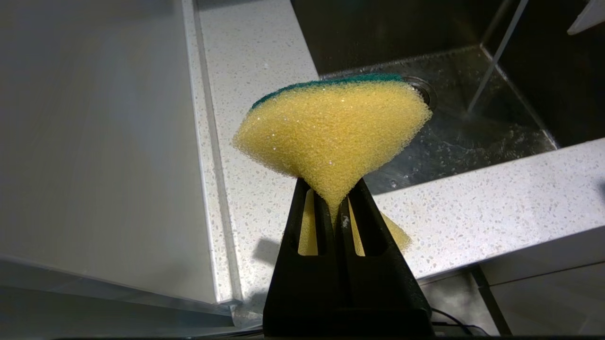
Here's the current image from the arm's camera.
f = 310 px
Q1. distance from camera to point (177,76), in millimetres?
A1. Maybe 315 millimetres.

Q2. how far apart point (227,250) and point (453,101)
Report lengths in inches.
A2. My estimate is 23.7 inches.

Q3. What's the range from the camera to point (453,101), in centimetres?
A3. Point (453,101) sits about 67.4 centimetres away.

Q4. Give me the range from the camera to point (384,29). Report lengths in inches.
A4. Roughly 24.6 inches from the viewpoint.

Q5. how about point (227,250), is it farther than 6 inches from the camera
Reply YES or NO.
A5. YES

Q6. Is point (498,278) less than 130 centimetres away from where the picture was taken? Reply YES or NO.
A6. YES

